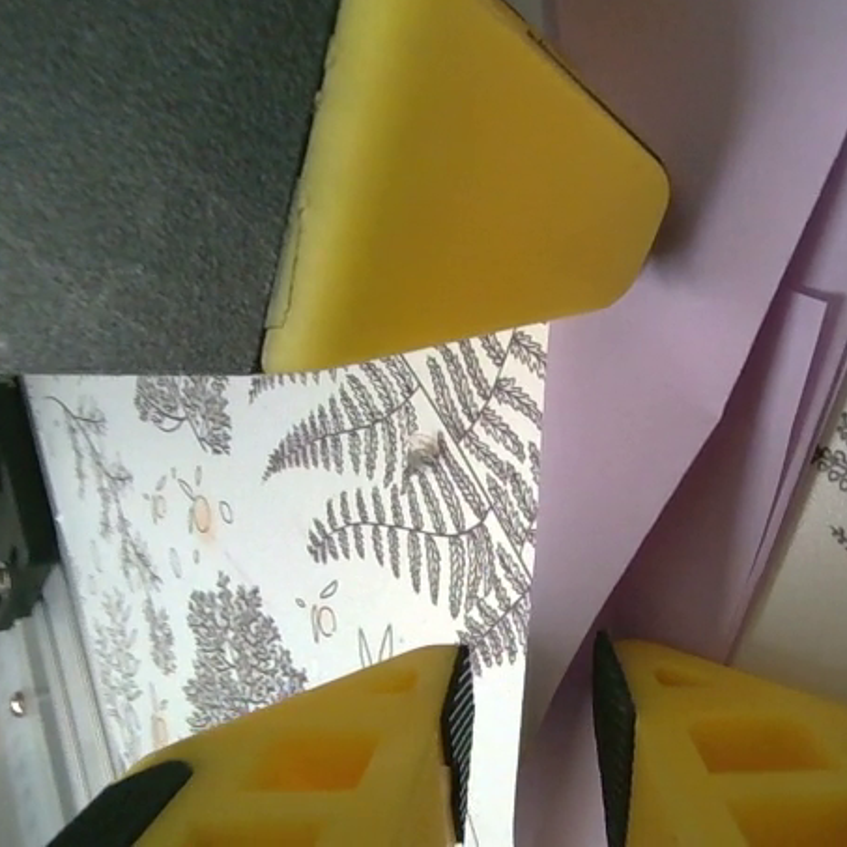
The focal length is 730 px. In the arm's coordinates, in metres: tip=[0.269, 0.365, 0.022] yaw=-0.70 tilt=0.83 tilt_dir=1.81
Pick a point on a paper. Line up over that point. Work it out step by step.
Paper: pixel (730, 305)
Spot straight below the gripper: (576, 658)
Error right in the picture ≈ 0.024 m
Error up in the picture ≈ 0.045 m
Picture right, in the arm's axes = (cos(yaw), sin(yaw)) = (cos(-0.70), sin(-0.70)) = (0.765, -0.644)
Picture up, in the arm's axes = (-sin(yaw), cos(yaw)) = (0.644, 0.765)
Move = error right × picture right + error up × picture up = 0.024 × (0.765, -0.644) + 0.045 × (0.644, 0.765) = (0.047, 0.019) m
New position = tip + move = (0.269, 0.365) + (0.047, 0.019) = (0.316, 0.384) m
Distance to move = √(0.047² + 0.019²) = 0.051 m
Lined up before the move (within 0.02 m)? 0.051 ≥ 0.02, so no
